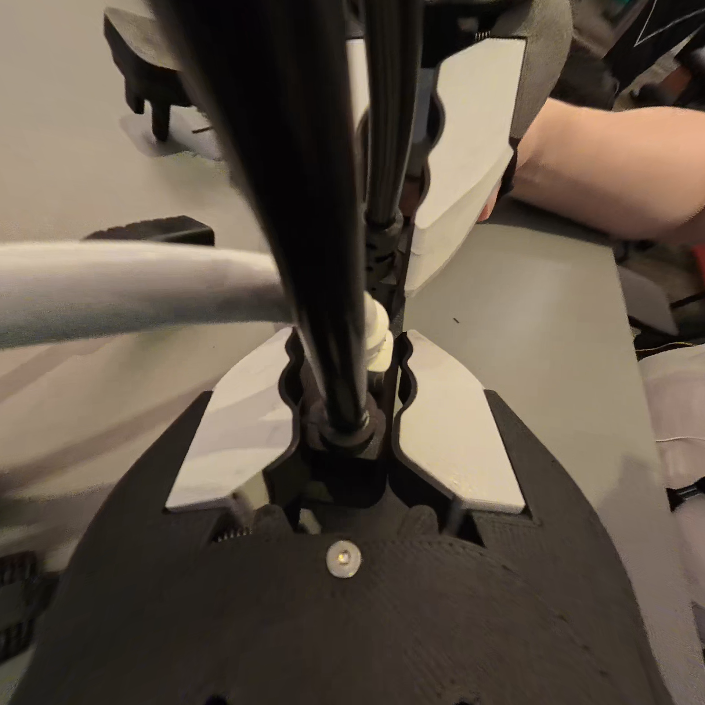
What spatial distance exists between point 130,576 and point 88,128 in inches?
8.76

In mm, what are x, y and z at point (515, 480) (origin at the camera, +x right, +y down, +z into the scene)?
(36, 28, 66)

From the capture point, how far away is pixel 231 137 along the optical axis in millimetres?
31

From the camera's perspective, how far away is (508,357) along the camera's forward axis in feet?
0.633

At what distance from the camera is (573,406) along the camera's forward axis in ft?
0.638

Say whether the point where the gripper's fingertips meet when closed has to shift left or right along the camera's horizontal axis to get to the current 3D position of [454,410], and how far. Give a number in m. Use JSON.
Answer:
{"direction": "right", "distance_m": 0.030}

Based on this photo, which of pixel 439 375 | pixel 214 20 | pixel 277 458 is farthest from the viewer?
pixel 439 375

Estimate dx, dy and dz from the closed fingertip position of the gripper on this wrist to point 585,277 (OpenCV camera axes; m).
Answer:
(0.194, -0.054, 0.102)

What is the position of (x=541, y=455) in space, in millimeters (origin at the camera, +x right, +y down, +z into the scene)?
(46, 25, 72)

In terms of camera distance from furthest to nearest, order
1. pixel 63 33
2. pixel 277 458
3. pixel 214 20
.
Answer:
pixel 63 33
pixel 277 458
pixel 214 20

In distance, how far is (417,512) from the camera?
2.34 inches

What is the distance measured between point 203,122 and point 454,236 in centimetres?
18.8

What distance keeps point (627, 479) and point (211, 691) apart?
245mm

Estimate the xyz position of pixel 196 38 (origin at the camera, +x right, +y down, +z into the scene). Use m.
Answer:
(-0.012, -0.024, 0.022)

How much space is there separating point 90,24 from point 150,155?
0.109 m

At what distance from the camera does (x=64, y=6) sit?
18.5cm

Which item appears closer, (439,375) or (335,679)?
(335,679)

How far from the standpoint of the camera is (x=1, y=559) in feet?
0.288

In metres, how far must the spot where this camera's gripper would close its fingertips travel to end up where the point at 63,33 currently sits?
0.255

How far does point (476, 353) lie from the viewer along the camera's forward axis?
18.7 cm

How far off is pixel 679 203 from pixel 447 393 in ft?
1.008

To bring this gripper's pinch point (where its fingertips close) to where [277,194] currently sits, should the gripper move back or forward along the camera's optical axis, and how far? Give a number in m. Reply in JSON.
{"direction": "back", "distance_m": 0.110}

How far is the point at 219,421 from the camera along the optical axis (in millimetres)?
81

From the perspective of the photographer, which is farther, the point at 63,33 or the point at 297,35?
the point at 63,33

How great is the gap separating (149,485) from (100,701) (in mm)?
35

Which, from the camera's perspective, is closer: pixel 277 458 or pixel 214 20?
pixel 214 20

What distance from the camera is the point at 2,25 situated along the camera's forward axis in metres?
0.168
